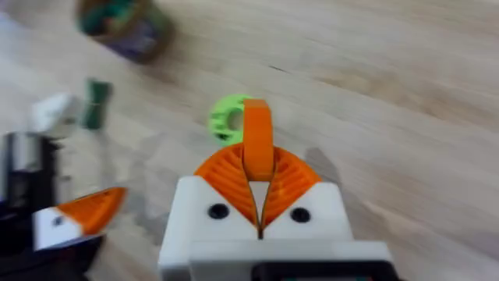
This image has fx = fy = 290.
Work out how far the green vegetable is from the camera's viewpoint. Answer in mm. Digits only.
572
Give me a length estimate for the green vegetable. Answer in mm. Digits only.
102
